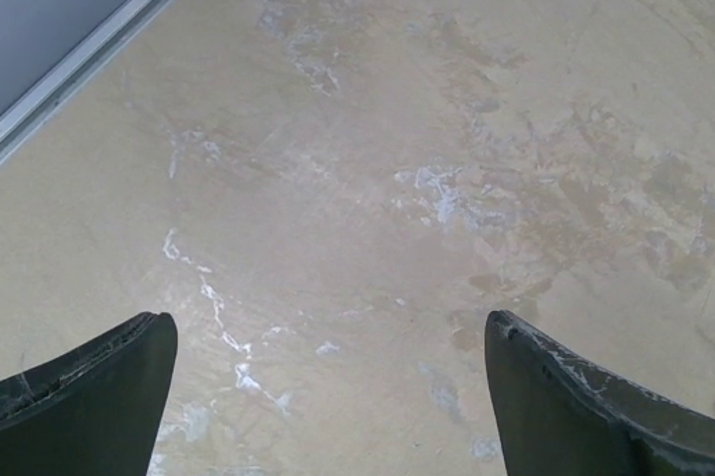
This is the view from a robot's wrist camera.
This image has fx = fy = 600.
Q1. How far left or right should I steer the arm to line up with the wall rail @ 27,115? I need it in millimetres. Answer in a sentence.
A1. It's 199 mm to the left.

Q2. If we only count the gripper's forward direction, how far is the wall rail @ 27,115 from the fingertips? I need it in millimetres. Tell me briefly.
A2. 218 mm along the approach axis.

